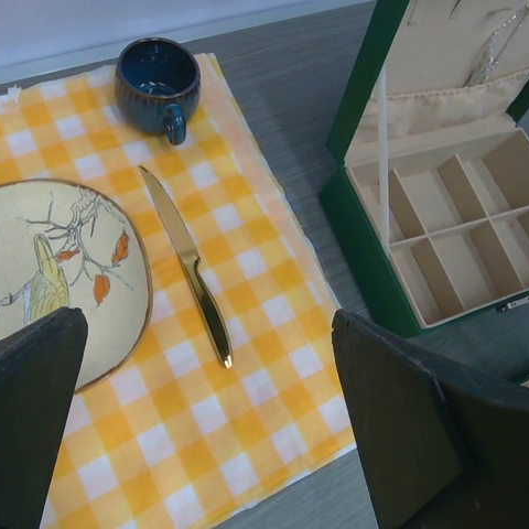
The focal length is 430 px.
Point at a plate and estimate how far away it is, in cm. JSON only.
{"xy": [23, 250], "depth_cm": 37.9}
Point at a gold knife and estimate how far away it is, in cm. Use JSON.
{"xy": [180, 237], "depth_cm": 41.5}
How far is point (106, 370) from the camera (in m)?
0.347
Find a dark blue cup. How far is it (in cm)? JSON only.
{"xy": [158, 76], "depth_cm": 44.9}
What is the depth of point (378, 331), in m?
0.117
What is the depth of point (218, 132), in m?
0.464
